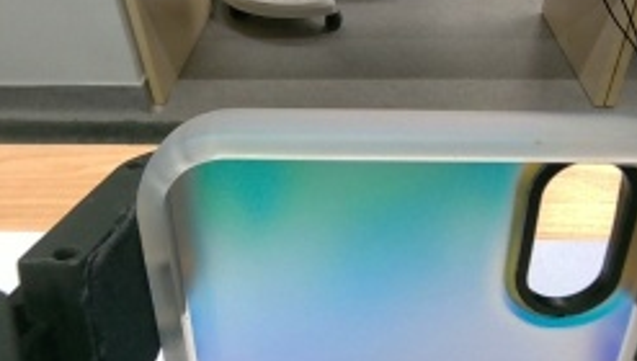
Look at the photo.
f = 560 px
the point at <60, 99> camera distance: 1.517 m
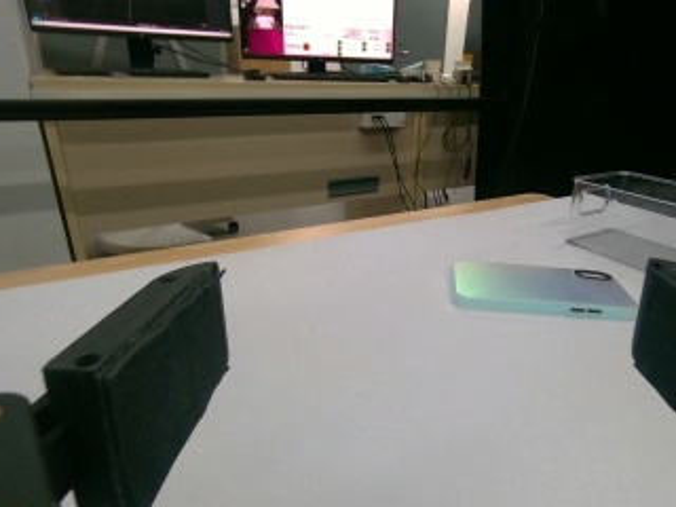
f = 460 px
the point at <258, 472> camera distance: 0.219 m
